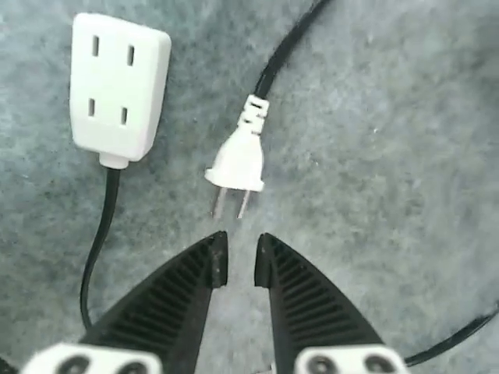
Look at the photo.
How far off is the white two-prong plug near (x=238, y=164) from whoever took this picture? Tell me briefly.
About 146 mm.
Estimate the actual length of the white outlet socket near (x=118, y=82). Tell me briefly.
close to 57 mm
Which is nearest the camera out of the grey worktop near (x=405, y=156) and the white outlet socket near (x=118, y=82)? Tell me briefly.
I'd say the white outlet socket.
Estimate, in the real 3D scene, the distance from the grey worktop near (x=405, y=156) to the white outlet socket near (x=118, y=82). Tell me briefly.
~123 mm
